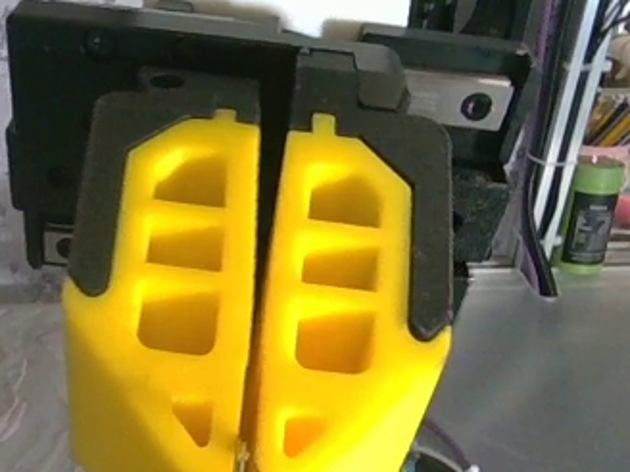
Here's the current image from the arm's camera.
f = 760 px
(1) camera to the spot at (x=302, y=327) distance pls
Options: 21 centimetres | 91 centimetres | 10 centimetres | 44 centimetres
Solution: 10 centimetres
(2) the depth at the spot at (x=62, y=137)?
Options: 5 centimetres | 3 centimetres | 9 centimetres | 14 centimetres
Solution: 14 centimetres
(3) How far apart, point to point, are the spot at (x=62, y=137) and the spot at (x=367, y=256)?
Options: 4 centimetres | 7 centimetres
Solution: 7 centimetres
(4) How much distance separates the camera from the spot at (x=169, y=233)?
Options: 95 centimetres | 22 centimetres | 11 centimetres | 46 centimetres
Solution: 11 centimetres
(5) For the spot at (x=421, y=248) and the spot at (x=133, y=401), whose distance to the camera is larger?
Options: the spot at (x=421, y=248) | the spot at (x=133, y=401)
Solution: the spot at (x=421, y=248)
